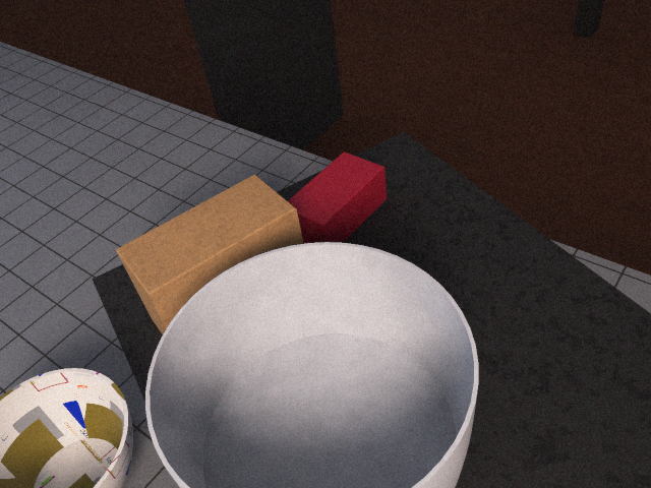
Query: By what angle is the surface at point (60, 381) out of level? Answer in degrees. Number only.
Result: 80
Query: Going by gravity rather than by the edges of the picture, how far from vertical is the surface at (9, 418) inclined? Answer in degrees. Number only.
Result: 15
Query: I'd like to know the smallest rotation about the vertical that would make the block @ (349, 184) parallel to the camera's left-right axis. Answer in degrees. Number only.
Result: 52
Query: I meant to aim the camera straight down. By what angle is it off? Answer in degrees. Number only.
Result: 45
